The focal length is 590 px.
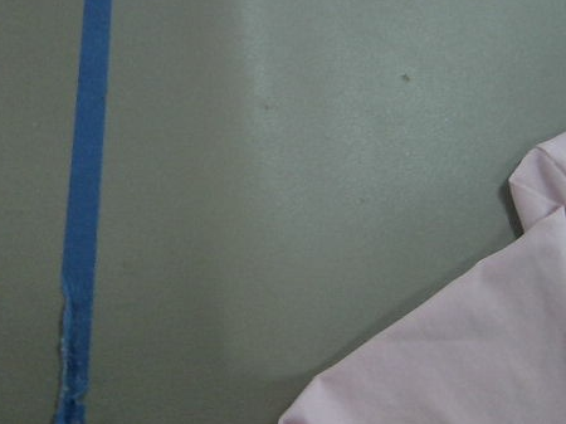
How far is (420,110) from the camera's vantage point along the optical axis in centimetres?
23.3

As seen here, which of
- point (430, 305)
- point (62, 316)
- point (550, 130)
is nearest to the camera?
point (62, 316)

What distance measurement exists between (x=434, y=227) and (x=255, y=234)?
6.8 centimetres

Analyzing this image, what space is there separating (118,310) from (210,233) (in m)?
0.038

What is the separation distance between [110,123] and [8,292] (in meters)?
0.064

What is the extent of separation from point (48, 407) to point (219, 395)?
5.0 centimetres

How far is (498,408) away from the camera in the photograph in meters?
0.203

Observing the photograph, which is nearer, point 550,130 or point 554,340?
point 554,340

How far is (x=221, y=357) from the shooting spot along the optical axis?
0.190 m

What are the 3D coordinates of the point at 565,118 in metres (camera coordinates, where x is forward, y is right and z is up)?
(0.245, 0.121, 0.040)

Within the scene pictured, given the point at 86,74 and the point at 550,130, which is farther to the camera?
the point at 550,130

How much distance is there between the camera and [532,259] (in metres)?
0.222

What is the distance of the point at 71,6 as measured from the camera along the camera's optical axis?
21.6cm

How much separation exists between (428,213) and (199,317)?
9.2cm

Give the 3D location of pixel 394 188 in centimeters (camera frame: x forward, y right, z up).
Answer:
(22.0, 4.2, 0.9)

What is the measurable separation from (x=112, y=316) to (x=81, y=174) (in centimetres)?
4.9

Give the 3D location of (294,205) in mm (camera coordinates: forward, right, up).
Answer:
(210, 4, 2)

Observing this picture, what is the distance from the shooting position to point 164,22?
222 mm

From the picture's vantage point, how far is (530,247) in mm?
223

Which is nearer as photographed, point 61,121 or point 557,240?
point 61,121

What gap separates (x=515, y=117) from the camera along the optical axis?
0.788 feet

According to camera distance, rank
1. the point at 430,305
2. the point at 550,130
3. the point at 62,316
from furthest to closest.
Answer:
the point at 550,130, the point at 430,305, the point at 62,316

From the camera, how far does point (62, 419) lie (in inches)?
6.95
